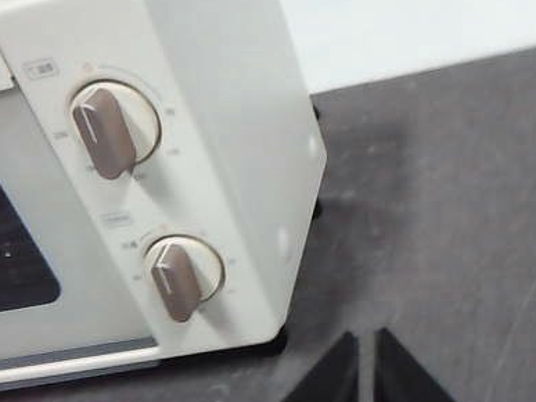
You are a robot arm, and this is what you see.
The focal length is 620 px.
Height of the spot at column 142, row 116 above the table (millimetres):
153
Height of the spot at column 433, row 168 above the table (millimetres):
0
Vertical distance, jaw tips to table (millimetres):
138
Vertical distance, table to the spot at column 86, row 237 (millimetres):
101
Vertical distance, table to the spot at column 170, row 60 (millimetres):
171
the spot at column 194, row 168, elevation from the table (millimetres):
126
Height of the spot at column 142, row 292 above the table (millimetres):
68
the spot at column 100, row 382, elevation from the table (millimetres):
0
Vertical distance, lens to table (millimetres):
221
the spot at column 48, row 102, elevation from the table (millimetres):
166
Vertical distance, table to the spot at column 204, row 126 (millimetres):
141
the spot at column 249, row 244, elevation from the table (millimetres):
82
